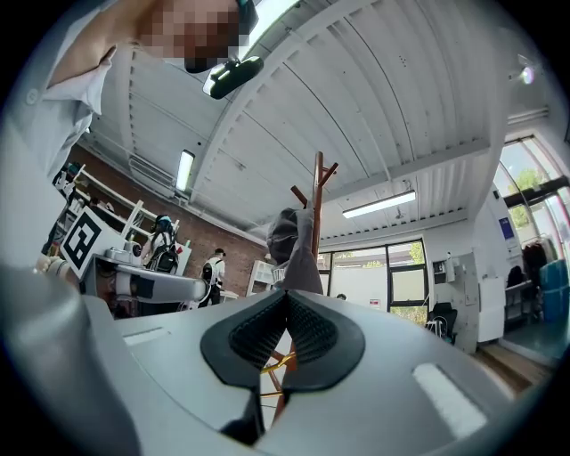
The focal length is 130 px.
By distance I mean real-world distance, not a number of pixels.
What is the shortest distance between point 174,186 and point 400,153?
4.597 m

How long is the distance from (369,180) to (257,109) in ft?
6.190

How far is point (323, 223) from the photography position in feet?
11.802

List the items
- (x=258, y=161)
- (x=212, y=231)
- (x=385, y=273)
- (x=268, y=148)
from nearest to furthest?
(x=268, y=148)
(x=258, y=161)
(x=385, y=273)
(x=212, y=231)

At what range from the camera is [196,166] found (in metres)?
2.316

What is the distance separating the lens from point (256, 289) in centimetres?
436.2

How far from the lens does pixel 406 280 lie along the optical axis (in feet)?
8.639

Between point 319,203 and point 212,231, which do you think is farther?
point 212,231

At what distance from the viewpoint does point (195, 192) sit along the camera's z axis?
9.414ft

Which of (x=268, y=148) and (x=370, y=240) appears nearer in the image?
(x=268, y=148)

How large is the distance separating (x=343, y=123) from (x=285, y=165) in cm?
105.3

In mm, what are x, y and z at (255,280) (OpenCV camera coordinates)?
(-1087, 1895, 4399)

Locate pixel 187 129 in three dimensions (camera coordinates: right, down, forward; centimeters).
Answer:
(-158.0, -154.6, 157.5)

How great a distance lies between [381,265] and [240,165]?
422.2 cm

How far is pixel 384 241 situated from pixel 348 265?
1.295m

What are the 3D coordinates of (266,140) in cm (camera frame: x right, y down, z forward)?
(-27.9, -121.5, 169.4)

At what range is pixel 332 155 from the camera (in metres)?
1.731

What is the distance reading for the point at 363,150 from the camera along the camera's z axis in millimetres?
1535

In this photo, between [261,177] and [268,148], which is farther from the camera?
[261,177]

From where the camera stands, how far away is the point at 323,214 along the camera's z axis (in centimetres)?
317.6

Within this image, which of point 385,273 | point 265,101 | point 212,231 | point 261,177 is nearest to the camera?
point 265,101

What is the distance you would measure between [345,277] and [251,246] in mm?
3341

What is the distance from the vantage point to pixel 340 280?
3.845 m
